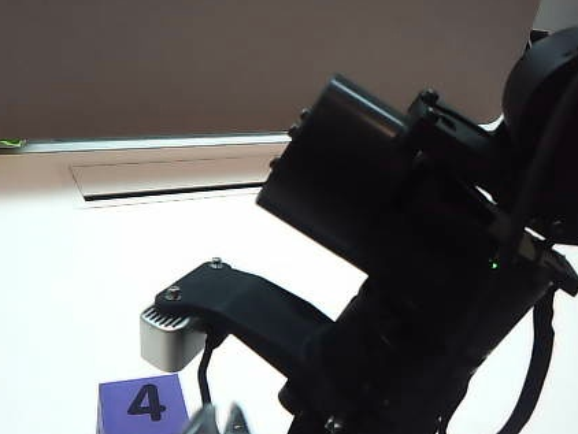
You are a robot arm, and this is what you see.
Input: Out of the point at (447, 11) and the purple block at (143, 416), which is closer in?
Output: The purple block at (143, 416) is the nearer one.
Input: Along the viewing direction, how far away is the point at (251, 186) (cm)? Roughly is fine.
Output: Somewhere near 80 cm.
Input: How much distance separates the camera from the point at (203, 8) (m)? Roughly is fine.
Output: It's about 0.77 m away.
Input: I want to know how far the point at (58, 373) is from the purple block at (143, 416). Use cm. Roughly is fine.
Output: About 12 cm apart.
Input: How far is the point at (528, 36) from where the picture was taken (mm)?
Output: 1058 mm from the camera.
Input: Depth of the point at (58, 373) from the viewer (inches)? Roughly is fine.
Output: Maybe 18 in.
